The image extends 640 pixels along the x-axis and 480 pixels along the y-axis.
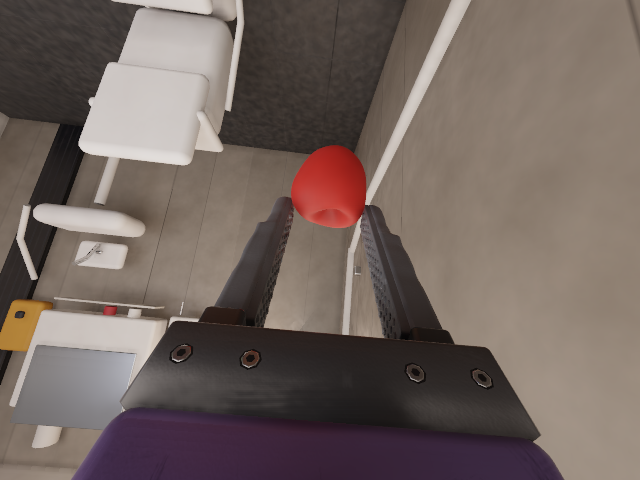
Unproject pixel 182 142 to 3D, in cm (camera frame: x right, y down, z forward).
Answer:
(-45.2, -32.1, 81.8)

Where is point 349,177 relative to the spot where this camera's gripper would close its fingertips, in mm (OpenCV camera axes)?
(12, -18, -23)

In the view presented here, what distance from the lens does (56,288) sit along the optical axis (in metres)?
1.837

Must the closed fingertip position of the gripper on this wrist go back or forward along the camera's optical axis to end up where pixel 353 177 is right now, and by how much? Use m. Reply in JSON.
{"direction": "back", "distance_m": 0.021}

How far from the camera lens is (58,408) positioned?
144.3 centimetres

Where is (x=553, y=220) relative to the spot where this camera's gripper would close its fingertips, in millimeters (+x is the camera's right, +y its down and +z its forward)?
(278, -5, 135)

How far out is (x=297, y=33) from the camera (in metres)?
1.220

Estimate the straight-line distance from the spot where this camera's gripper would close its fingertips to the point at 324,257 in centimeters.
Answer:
185.5

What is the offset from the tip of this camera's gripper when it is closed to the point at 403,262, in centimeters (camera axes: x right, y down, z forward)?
(3.1, 2.8, -5.8)

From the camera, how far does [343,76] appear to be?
1426 mm

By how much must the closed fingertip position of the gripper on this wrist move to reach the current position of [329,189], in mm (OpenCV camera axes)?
(0, -10, -26)

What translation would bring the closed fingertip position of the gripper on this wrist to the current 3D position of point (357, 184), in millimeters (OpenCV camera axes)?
(17, -14, -20)

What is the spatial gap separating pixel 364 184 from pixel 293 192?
0.144ft

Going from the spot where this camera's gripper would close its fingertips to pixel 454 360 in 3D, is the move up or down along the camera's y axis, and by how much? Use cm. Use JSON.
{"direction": "down", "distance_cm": 4.7}

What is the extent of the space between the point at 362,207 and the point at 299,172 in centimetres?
4.4

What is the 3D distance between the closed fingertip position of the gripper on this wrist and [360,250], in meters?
1.282

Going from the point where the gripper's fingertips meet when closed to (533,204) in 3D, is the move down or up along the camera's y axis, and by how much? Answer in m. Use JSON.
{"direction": "up", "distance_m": 0.029}

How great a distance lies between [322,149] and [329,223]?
47mm

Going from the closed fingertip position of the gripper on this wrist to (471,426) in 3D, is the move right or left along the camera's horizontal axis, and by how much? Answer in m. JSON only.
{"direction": "right", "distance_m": 0.024}

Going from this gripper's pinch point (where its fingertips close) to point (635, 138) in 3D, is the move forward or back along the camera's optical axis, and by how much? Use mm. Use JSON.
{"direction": "forward", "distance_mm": 65}
